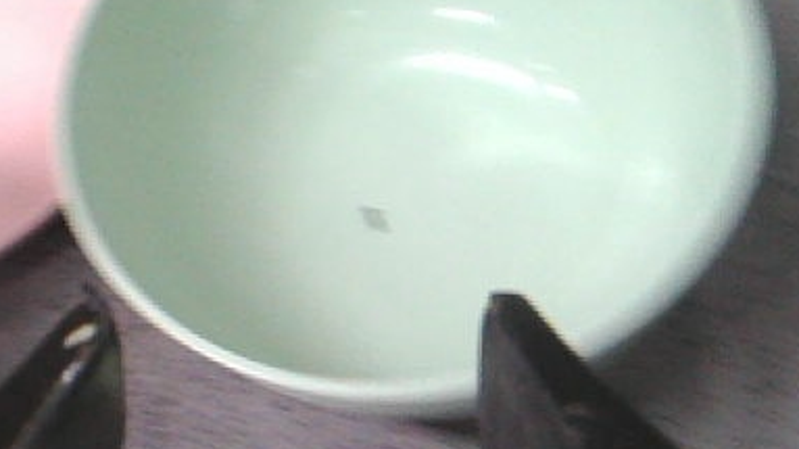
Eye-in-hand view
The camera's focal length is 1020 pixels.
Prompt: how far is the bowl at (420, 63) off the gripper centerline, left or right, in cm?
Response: 5.2 to the right

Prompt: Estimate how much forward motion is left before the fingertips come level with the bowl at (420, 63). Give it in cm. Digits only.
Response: 25.7

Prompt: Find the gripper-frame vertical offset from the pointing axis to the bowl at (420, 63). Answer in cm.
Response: 5.3 down

